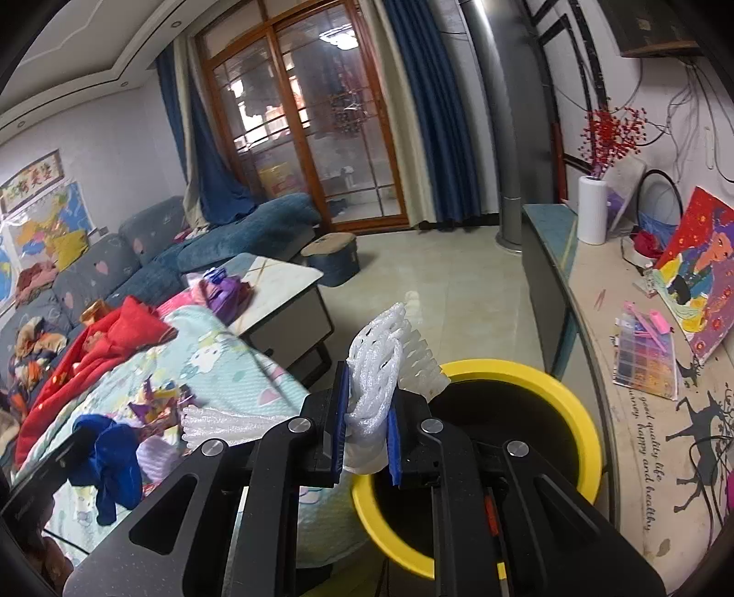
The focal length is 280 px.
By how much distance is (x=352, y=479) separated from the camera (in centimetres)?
23.3

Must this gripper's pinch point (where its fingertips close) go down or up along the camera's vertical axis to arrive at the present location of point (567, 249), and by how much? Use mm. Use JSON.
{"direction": "up", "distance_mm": 184}

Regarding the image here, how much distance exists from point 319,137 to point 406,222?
1.066 metres

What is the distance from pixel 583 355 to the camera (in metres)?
0.430

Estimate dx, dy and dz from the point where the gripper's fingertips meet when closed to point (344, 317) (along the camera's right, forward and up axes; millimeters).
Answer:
(-102, 1275, -43)

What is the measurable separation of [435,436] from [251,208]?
8.087 feet

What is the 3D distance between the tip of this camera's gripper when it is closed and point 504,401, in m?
0.287

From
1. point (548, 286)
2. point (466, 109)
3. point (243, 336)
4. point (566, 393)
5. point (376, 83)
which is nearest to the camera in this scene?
point (566, 393)

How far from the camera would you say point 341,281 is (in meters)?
1.694

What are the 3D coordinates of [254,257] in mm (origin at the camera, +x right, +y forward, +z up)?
(-512, 1232, 203)

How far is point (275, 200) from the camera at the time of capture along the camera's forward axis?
2.125 meters

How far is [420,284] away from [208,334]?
1.189 m

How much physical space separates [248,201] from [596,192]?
2.462 metres

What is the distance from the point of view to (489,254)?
5.157ft

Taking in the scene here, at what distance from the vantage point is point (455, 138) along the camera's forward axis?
153.4cm

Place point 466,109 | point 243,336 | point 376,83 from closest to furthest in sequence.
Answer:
point 243,336
point 466,109
point 376,83

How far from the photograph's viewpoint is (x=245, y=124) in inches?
85.41

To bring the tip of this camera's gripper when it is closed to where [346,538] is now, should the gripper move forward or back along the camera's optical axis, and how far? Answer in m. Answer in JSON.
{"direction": "forward", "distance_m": 0.086}

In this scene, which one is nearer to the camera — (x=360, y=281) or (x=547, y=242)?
(x=547, y=242)

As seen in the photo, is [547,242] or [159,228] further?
[159,228]

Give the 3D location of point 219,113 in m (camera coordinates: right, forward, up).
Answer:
(-1.452, 2.066, 1.879)

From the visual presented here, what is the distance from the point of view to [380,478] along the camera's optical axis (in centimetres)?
26.2

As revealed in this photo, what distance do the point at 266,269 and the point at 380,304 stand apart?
1.985 ft

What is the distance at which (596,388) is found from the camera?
1.123 feet

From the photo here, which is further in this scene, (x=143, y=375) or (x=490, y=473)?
(x=143, y=375)

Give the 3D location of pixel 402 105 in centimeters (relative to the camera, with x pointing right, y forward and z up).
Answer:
(24.2, 148.6, 125.9)

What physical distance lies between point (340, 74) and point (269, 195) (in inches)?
53.83
